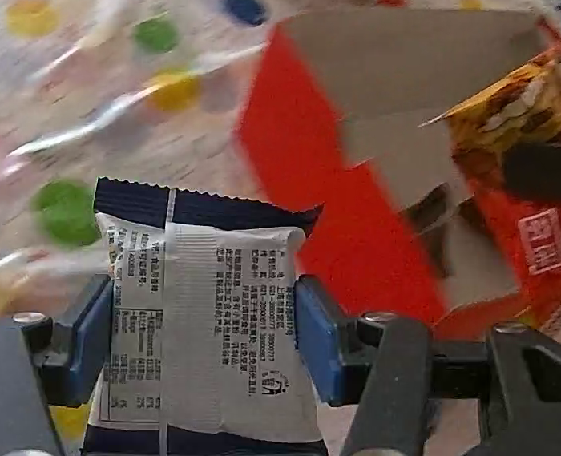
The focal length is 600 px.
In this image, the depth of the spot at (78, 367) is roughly 10.3 cm.
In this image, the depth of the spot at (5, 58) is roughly 41.9 cm.
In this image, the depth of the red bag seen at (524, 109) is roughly 20.6 cm.
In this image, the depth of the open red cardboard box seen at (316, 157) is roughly 34.9 cm.
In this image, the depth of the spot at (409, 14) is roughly 41.9 cm.
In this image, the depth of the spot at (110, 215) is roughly 15.7 cm.
